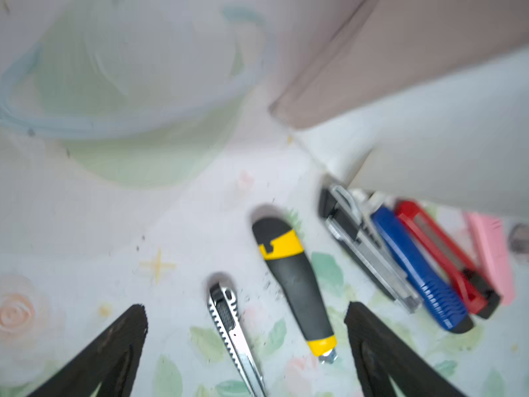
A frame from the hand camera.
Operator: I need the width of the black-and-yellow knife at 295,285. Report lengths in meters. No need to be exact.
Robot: Looks like 0.03 m.
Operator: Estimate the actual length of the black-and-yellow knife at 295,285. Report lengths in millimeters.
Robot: It's about 154 mm long.
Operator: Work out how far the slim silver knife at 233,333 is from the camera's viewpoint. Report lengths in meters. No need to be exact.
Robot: Somewhere near 0.22 m.
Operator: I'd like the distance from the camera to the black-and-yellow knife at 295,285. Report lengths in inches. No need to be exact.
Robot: It's roughly 8 in from the lens.
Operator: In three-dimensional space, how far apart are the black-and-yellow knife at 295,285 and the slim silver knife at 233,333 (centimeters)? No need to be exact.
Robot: About 8 cm apart.
